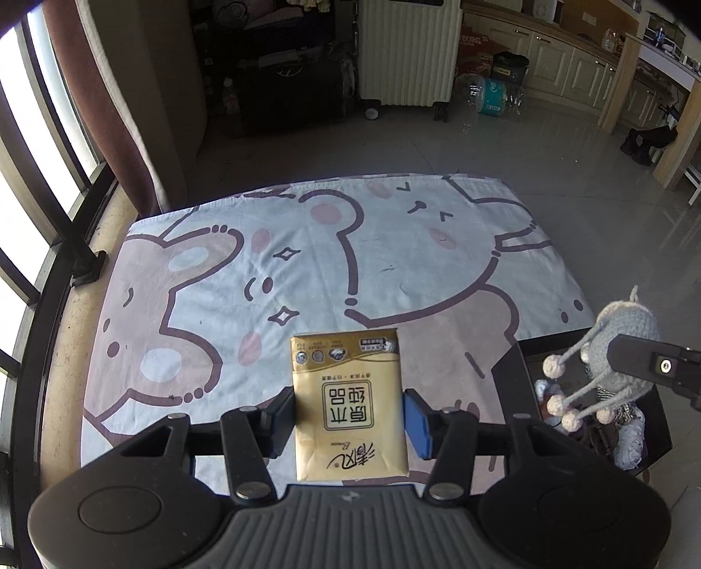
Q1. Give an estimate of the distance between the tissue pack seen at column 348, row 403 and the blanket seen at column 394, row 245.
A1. That's roughly 33.8 centimetres.

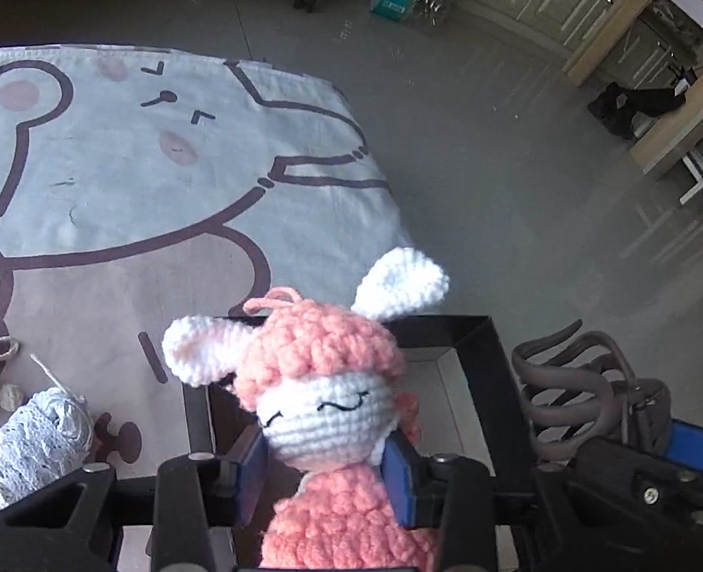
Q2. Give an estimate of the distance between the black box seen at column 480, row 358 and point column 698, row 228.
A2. That's roughly 156.3 centimetres.

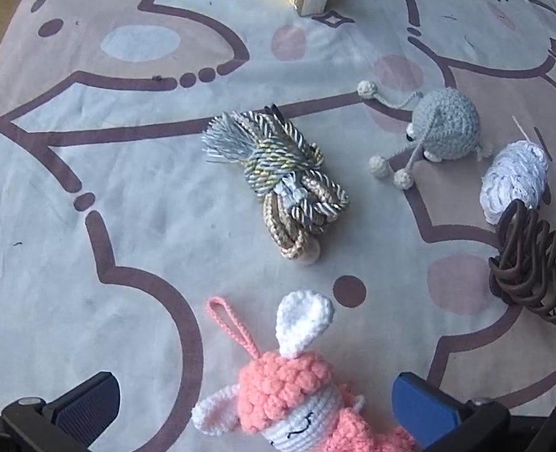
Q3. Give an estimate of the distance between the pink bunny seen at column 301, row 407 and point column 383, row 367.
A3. That's roughly 7.6 centimetres.

